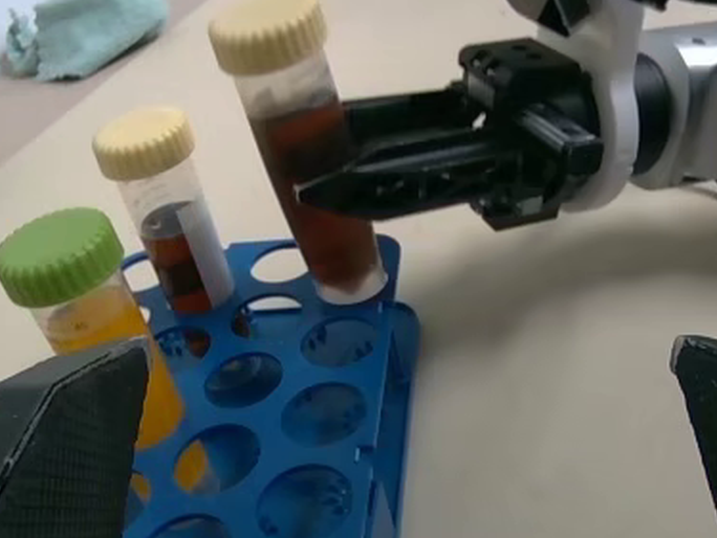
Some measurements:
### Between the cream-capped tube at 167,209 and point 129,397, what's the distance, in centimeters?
I get 18 cm.

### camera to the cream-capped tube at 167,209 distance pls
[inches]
It's roughly 11 in from the lens.

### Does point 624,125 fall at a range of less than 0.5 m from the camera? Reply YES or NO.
YES

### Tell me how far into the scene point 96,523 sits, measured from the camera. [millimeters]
Around 80 mm.

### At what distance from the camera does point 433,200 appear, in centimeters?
Depth: 25 cm.

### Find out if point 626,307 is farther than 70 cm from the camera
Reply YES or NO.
NO

